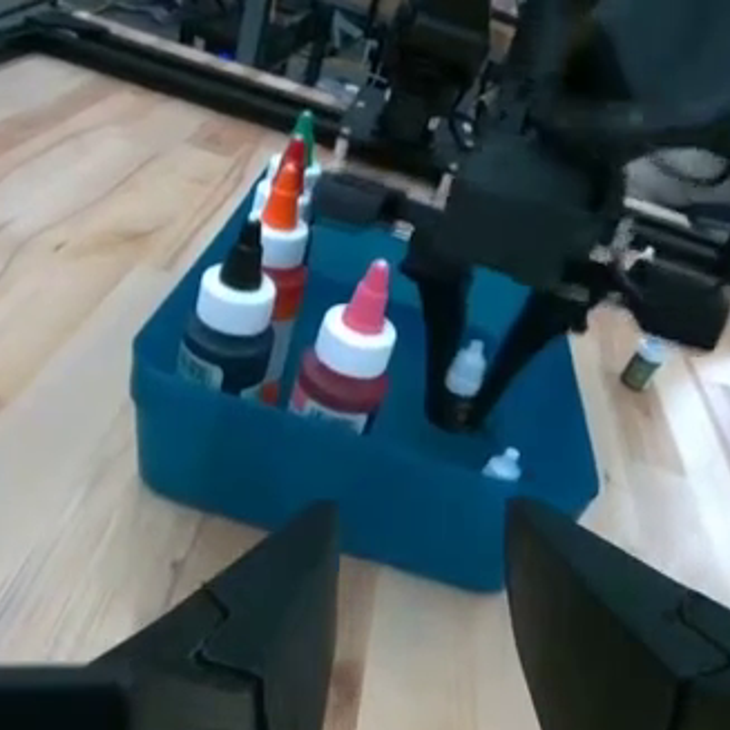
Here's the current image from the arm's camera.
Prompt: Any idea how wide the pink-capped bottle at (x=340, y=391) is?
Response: 2.7cm

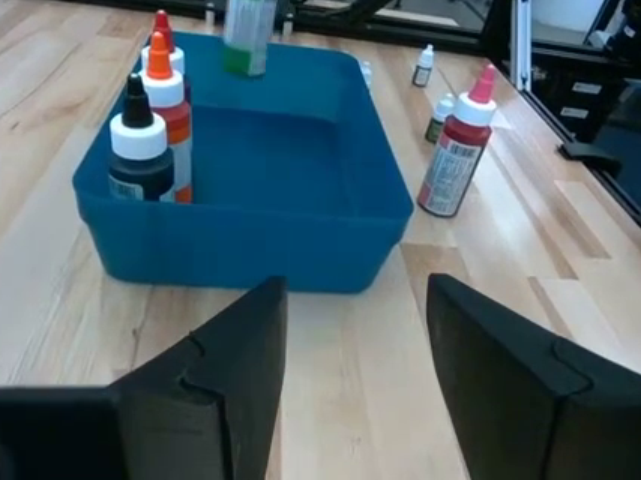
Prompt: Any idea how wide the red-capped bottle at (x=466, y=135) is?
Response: 3.2cm

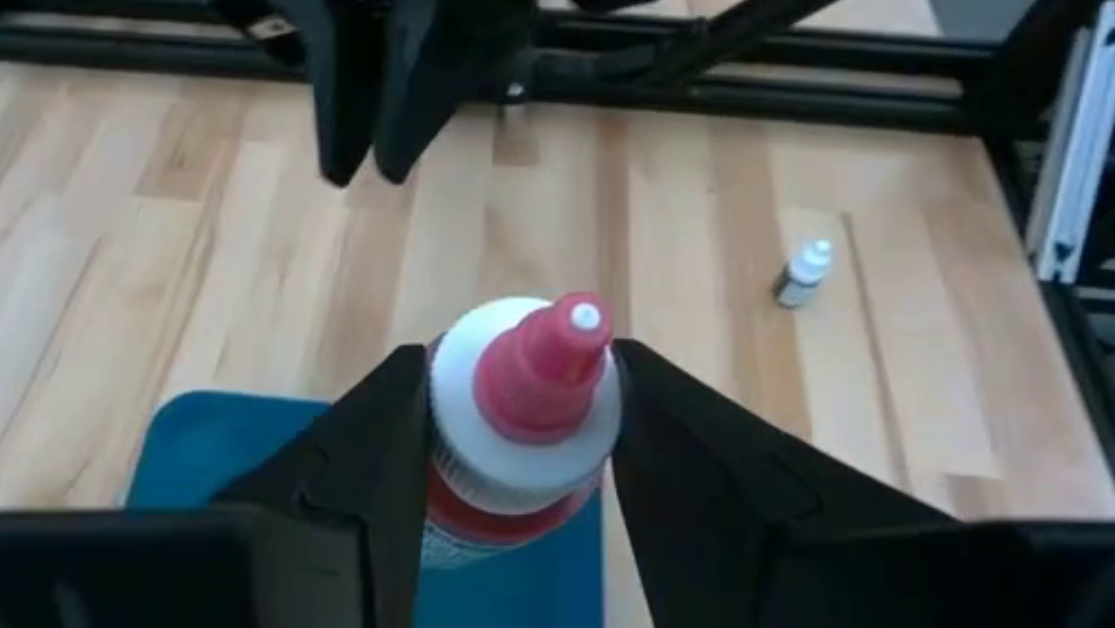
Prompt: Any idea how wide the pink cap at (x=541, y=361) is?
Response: 1.4cm

